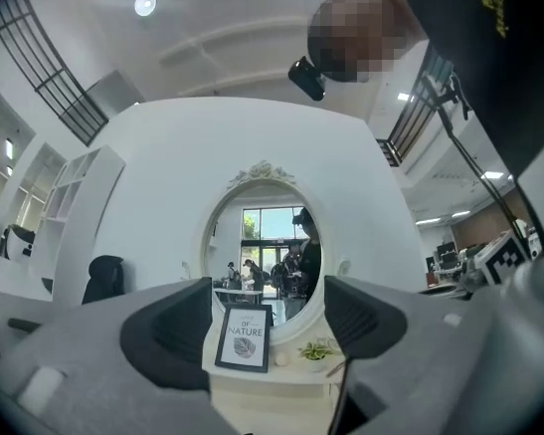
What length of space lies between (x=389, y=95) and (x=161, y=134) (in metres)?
5.70

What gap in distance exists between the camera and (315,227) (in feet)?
1.93

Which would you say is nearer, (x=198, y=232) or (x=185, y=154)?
(x=198, y=232)

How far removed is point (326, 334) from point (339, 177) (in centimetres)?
63.8

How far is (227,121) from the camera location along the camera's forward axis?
93.0 centimetres

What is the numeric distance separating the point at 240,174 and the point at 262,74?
467.4cm

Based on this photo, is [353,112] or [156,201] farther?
[353,112]

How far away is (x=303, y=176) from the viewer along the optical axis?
676 millimetres

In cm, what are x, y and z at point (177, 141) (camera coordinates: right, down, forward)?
(-70.5, -54.9, 92.6)

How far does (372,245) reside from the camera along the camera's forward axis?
1.719 feet

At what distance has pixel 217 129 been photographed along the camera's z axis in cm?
90.5

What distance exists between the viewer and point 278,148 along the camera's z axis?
0.76 m

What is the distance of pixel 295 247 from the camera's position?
1.930 feet

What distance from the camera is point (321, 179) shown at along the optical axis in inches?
25.92

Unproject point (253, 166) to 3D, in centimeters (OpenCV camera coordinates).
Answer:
(-8.6, -22.8, 64.7)

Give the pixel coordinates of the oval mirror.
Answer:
[263,242]

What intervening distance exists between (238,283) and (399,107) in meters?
6.20

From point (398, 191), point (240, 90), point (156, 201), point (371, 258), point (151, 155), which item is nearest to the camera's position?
point (371, 258)
